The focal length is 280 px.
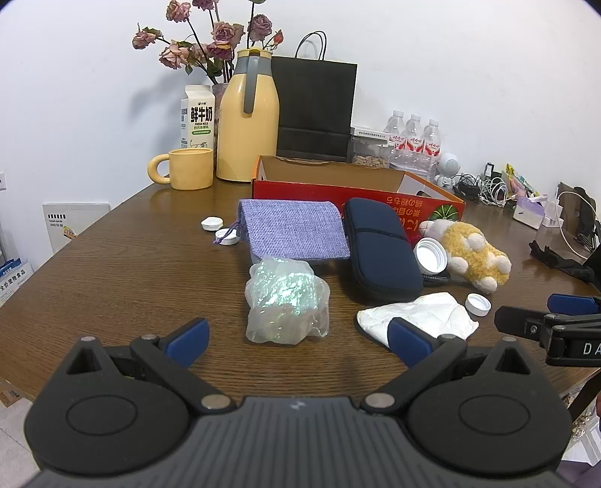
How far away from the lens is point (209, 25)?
2.033 ft

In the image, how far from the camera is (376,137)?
2.154ft

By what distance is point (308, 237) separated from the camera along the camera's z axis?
26.0cm

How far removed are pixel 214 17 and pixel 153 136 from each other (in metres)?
0.441

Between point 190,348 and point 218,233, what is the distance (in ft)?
0.781

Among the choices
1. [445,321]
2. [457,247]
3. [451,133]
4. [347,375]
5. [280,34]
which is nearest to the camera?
[347,375]

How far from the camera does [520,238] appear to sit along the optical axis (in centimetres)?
51.1

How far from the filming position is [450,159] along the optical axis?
2.520ft

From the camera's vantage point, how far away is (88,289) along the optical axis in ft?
0.725

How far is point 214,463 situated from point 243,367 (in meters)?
0.146

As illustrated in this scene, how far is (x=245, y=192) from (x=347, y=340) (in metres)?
0.403

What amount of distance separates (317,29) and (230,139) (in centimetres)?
47.2

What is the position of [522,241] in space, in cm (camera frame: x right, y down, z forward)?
(50.8, -2.3, 48.7)

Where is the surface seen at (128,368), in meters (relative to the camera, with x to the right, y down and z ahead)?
(-0.060, 0.041, 0.080)

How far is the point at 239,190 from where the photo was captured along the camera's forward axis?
0.548 metres

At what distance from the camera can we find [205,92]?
60.1cm

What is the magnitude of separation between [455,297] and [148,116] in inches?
37.30

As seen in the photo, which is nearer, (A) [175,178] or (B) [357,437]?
(B) [357,437]

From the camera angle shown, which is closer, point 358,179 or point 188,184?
point 188,184

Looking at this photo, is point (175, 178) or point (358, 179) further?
point (358, 179)

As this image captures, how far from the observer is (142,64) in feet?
2.156

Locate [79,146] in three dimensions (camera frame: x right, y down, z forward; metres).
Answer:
(-0.823, -0.391, 0.756)

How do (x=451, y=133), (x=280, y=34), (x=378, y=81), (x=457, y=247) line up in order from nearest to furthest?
(x=457, y=247) → (x=280, y=34) → (x=378, y=81) → (x=451, y=133)
